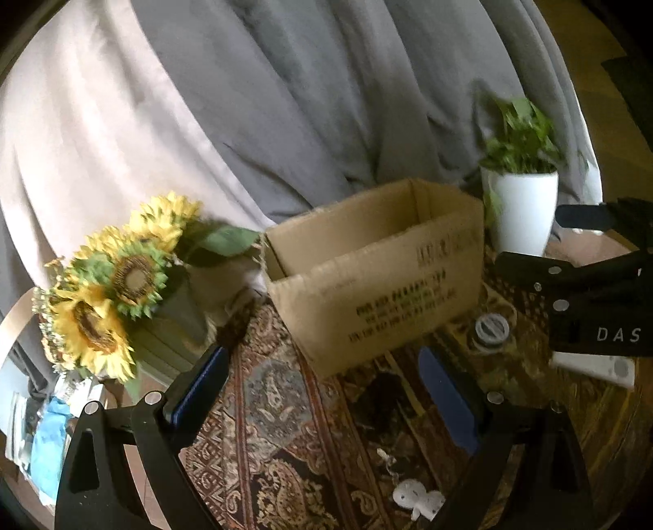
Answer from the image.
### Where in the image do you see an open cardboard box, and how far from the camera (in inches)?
x=379, y=282, 9 inches

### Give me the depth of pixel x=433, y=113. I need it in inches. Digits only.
14

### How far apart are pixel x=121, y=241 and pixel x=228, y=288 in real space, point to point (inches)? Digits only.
10

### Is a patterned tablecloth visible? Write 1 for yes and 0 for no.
1

